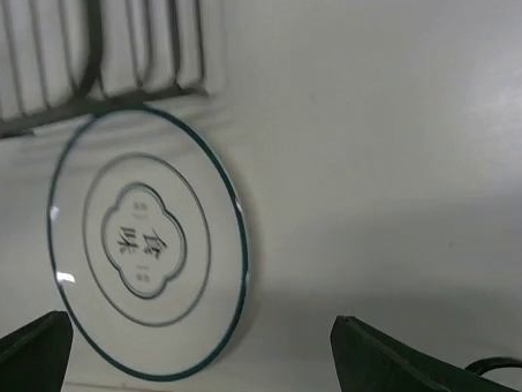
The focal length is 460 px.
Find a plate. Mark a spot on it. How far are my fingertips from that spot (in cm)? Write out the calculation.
Where the fingertips would meet: pixel (198, 324), depth ≈ 14.9 cm
Plate: pixel (148, 228), depth ≈ 30.4 cm
Ahead = object depth - fingertip depth = 30.4 - 14.9 = 15.5 cm
Right of the fingertips ≈ -3.6 cm
Down from the fingertips ≈ -4.1 cm
Distance = sqrt(ahead^2 + right^2 + down^2) = sqrt(15.5^2 + (-3.6)^2 + (-4.1)^2) = 16.4 cm
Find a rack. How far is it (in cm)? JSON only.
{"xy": [68, 47], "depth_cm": 32.2}
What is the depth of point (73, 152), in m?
0.335
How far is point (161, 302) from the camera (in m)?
0.307
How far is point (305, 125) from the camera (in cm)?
22.8
